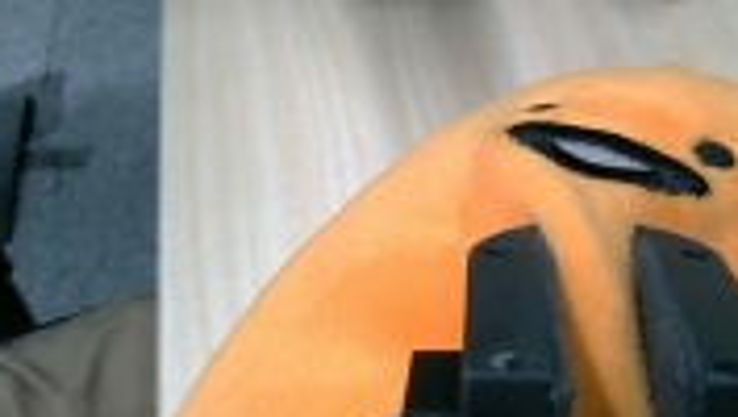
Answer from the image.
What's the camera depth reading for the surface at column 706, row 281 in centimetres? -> 8.2 cm
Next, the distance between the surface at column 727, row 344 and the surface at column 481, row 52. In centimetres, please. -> 22.5 cm
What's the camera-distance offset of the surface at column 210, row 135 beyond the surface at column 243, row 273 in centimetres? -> 4.0 cm
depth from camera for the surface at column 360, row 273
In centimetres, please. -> 11.2 cm
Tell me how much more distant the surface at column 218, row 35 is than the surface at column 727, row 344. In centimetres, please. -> 25.9 cm
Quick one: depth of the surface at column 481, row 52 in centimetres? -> 28.8 cm
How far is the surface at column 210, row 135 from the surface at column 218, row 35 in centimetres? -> 5.0 cm
